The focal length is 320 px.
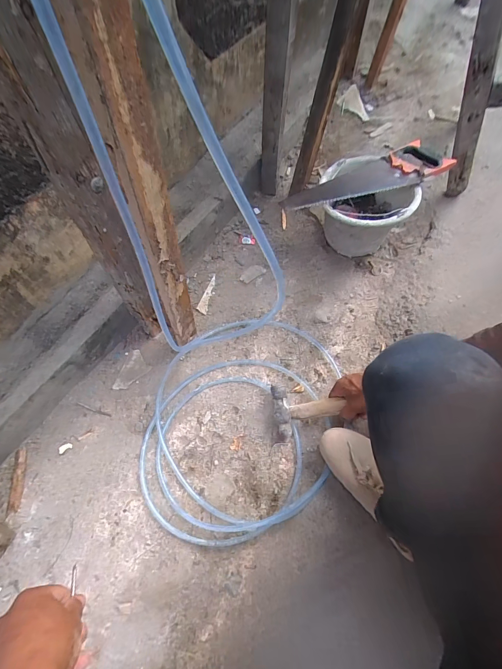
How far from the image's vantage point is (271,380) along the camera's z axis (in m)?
0.753

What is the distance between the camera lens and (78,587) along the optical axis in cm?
54.4

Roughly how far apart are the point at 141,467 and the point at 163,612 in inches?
9.37

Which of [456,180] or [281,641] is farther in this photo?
[456,180]

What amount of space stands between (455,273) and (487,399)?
29.29 inches

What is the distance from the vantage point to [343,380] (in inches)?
25.23

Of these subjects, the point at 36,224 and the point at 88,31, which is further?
the point at 36,224

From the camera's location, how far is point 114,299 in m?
0.731

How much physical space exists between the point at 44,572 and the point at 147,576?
183mm

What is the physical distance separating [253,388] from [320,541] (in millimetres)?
319

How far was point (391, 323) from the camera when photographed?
793 millimetres

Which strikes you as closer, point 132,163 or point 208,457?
point 132,163

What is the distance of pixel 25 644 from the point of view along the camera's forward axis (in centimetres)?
24.1

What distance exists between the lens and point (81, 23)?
236 mm

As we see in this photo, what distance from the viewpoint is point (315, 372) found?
2.524 feet

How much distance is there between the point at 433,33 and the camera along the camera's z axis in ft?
5.465

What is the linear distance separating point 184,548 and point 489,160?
4.764 ft

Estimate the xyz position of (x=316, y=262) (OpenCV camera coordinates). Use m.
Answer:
(0.190, -0.210, 0.933)

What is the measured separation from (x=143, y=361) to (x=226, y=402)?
0.228 m

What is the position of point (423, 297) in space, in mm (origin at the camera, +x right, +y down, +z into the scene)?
(434, -93, 806)

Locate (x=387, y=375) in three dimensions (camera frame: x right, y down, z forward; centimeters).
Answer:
(12.1, 3.6, 28.3)

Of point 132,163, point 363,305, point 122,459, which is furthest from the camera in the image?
point 363,305

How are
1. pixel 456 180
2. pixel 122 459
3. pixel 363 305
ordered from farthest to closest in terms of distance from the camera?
1. pixel 456 180
2. pixel 363 305
3. pixel 122 459
